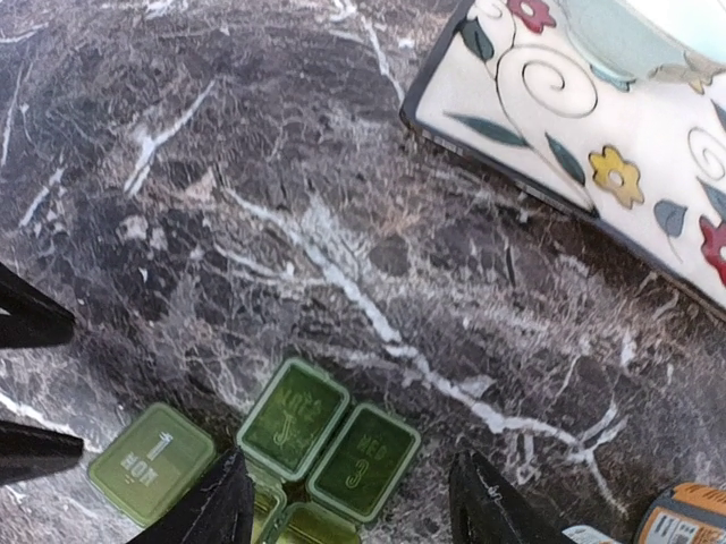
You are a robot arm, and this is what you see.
Compute the lateral displacement of the green pill organiser at pixel (162, 452) from the center of the fingertips. Report lengths in centimeters. Roughly is fine. Format: JSON Use signs: + is right.
=> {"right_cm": -6}
Compute the lateral displacement of the flowered tray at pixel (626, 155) from the center of the fingertips. Report lengths in centimeters. Roughly is fine. Format: JSON Use signs: + is right.
=> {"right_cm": 13}
How far is the flowered tray from me, looking through this camera? Report lengths in centimeters. Roughly is fine. Format: JSON
=> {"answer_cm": 15}
